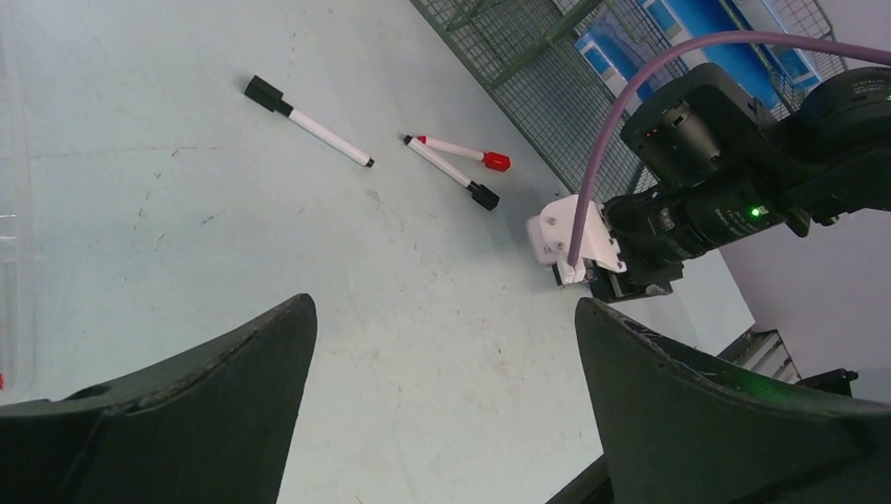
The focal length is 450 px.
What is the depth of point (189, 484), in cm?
7.8
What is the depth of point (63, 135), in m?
0.25
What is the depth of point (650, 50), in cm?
44.2
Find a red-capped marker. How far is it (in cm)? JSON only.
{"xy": [496, 162], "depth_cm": 44.8}
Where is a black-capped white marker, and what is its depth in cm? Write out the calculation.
Pixel: (261, 91)
Opposite edges: (248, 84), (373, 163)
Apparent span = √((373 − 248)² + (163 − 84)²) = 148 px
Physical span ≈ 10.4 cm
Depth = focal length × physical span / apparent span = 450 × 10.4 / 148 = 31.6 cm
